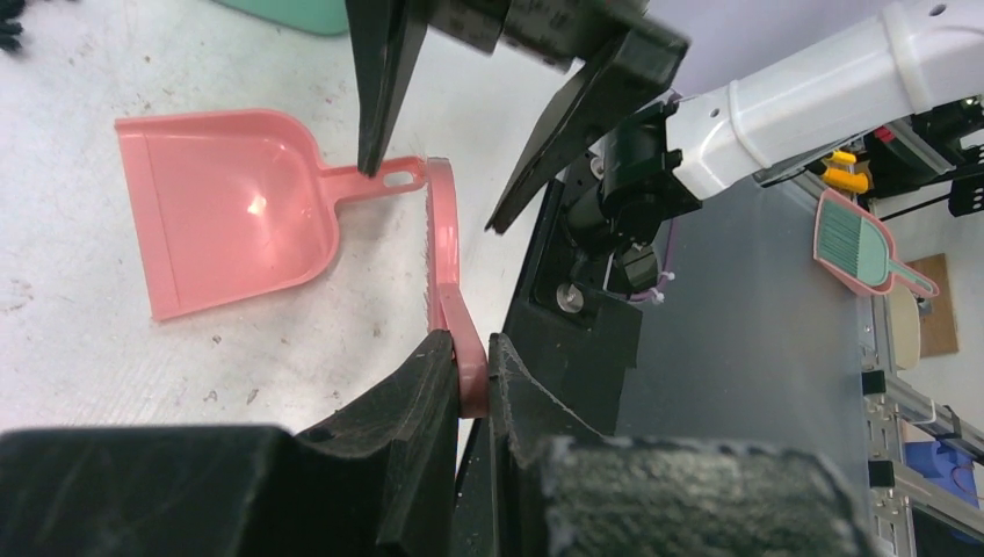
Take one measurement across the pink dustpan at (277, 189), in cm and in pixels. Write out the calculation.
Actual size ≈ 13.1 cm
Endpoints: (263, 111), (296, 283)
Size in pixels = √((296 - 263)² + (283 - 111)²) = 175 px
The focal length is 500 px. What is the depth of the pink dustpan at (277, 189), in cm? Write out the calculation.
Distance from the camera = focal length × actual size / size in pixels = 500 × 13.1 / 175 = 37.4 cm
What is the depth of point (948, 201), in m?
1.839
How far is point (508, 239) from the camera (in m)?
0.469
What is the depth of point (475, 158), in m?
0.482
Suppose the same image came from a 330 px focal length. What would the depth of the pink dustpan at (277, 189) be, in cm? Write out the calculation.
Distance from the camera = focal length × actual size / size in pixels = 330 × 13.1 / 175 = 24.7 cm
